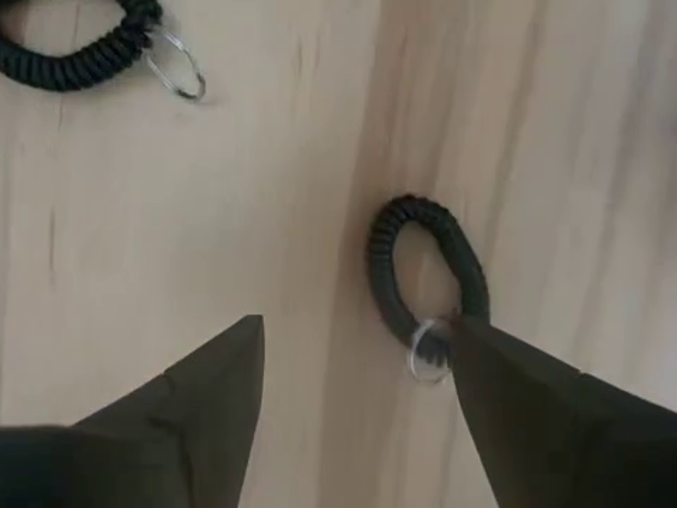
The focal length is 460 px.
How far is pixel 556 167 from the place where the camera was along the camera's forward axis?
157 millimetres

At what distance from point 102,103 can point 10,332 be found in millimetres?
84

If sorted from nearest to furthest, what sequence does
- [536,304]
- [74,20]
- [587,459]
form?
1. [587,459]
2. [74,20]
3. [536,304]

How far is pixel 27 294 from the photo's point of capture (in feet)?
0.487

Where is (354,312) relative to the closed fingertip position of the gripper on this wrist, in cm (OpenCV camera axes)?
(0.0, 0.1, 4.9)

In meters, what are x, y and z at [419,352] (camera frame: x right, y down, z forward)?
(0.028, 0.034, 0.160)

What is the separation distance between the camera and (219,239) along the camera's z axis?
0.496ft

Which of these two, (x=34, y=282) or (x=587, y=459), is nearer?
(x=587, y=459)

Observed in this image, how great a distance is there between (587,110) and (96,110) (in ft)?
0.527

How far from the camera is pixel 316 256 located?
155 mm

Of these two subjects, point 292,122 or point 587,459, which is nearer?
point 587,459

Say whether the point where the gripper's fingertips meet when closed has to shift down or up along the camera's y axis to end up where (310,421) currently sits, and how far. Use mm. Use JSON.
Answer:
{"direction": "down", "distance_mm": 41}

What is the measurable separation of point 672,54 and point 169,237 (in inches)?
6.98

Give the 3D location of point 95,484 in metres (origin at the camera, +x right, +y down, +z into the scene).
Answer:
(-0.020, 0.019, 0.037)

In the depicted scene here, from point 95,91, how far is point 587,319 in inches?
7.24

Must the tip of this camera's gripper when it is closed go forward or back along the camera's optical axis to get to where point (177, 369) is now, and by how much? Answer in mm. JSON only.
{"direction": "back", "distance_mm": 37}

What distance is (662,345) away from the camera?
0.170m

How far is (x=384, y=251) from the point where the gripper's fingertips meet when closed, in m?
0.048

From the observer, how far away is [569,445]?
66 millimetres

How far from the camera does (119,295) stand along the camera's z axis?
15.1cm

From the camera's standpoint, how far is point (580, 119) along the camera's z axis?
156mm

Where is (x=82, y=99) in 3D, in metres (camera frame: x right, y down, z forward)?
(-0.081, -0.049, 0.141)

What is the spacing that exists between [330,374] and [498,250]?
7.3cm

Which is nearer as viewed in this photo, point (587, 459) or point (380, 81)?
point (587, 459)

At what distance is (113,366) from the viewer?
15.5 cm

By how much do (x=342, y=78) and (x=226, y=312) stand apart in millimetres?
86

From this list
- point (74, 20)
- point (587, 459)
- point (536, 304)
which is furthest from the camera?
point (536, 304)
